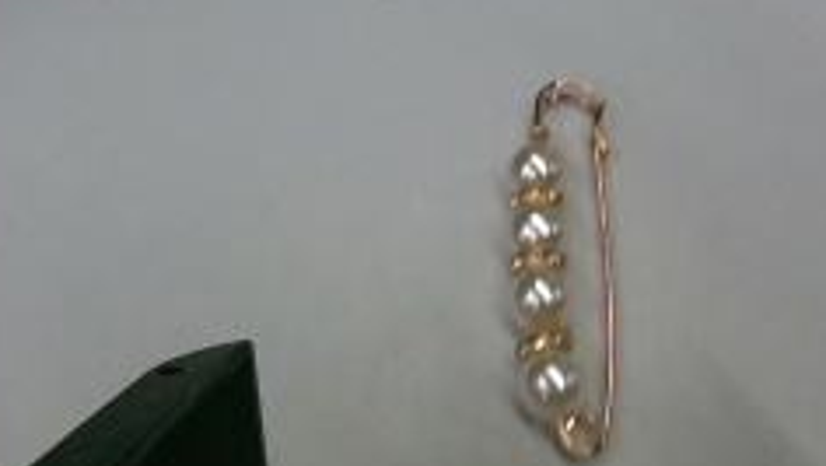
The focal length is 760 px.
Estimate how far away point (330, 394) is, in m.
0.132
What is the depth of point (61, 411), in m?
0.131
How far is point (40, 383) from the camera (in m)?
0.133
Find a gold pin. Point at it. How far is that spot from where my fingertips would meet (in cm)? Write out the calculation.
Where the fingertips would meet: at (583, 366), depth ≈ 11.2 cm
Gold pin: at (537, 268), depth ≈ 13.4 cm
Ahead = object depth - fingertip depth = 13.4 - 11.2 = 2.2 cm
Right of the fingertips ≈ -0.6 cm
Down from the fingertips ≈ -1.6 cm
Total distance = √(ahead² + right² + down²) = √(2.2² + (-0.6)² + (-1.6)²) = 2.8 cm
